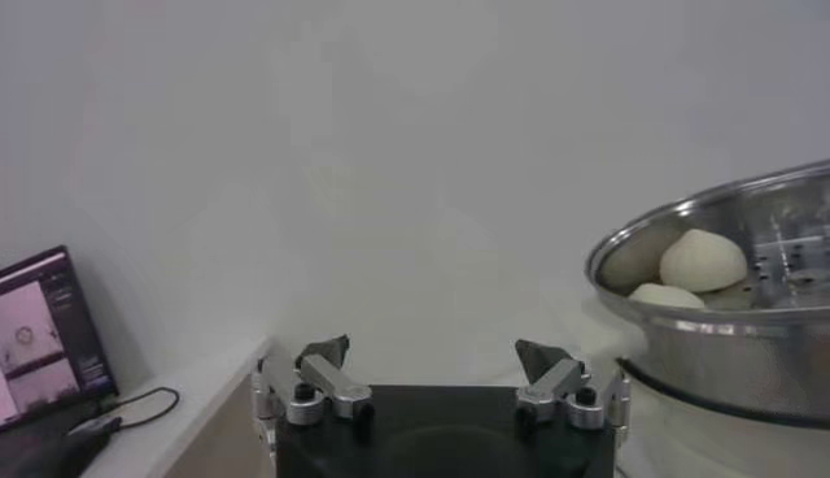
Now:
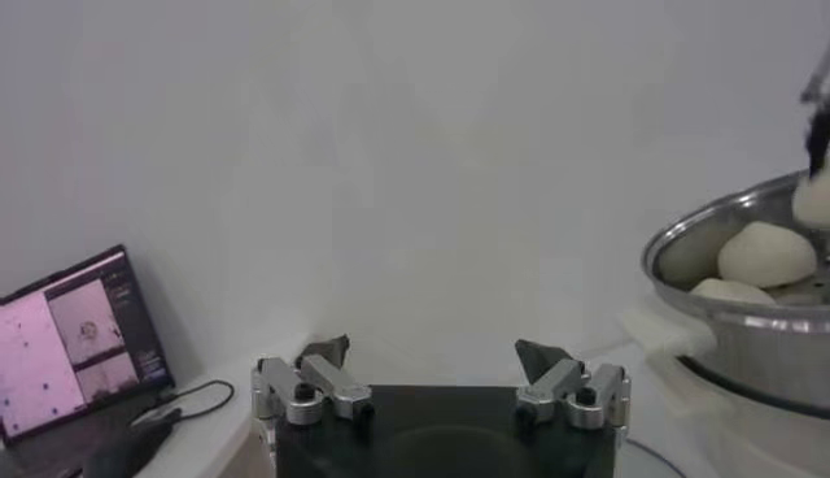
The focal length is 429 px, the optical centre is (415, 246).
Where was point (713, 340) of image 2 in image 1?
[646, 344]
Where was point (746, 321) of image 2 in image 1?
[678, 325]
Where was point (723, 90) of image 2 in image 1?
[669, 102]
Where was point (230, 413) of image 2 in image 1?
[172, 422]
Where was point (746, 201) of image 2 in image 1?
[683, 210]
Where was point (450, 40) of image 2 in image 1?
[409, 45]
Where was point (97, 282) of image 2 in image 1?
[35, 284]
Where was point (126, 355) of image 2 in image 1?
[65, 362]
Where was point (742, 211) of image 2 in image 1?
[680, 219]
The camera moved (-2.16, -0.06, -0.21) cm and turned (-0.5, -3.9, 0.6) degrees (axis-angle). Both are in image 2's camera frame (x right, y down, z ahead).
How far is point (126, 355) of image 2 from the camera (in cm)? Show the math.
Same point in image 1: (65, 362)
Lens distortion: small
Without the rotation = (65, 362) rotated by (0.5, 3.9, -0.6) degrees = (113, 356)
Parallax in x = 113 - 126 = -13 px
Pixels from centre = 113 - 415 = -302 px
Depth = (focal length * move right - pixels from centre * move ahead) / parallax = (429 * (-2.16) - (-302) * (-0.21)) / (-13) = (-926.64 - 63.42) / (-13) = -990.06 / (-13) = 76.2 cm
